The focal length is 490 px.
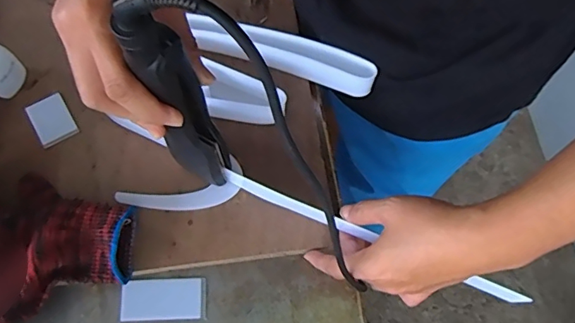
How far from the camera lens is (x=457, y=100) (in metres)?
0.477

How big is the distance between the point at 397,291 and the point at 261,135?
211mm

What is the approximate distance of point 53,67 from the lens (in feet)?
1.771

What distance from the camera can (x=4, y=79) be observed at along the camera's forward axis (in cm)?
50.2

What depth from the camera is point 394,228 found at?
1.322 ft

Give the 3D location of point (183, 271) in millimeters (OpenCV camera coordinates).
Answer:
(-104, 110, 490)

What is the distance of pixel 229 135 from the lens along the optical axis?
0.527 meters

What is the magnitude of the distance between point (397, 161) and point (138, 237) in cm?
30.6

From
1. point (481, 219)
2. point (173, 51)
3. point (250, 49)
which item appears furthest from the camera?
point (481, 219)

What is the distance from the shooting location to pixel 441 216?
1.253 ft

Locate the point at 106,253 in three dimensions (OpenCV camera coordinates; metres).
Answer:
(-0.172, 0.088, 0.463)

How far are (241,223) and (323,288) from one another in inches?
4.15

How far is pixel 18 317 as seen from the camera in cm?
42.7

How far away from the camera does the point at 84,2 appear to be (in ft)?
0.923

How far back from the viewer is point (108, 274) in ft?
1.509

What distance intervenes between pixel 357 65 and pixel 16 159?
1.204ft

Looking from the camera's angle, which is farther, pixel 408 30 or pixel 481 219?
pixel 408 30

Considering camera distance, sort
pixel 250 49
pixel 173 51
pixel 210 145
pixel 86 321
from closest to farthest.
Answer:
pixel 250 49 → pixel 173 51 → pixel 210 145 → pixel 86 321

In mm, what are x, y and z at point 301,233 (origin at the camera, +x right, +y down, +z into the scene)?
(13, 71, 491)

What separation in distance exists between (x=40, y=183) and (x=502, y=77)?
45.8 cm

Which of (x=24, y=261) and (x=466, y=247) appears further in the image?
(x=24, y=261)

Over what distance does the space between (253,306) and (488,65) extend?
0.312 metres

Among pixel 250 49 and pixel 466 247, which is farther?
pixel 466 247
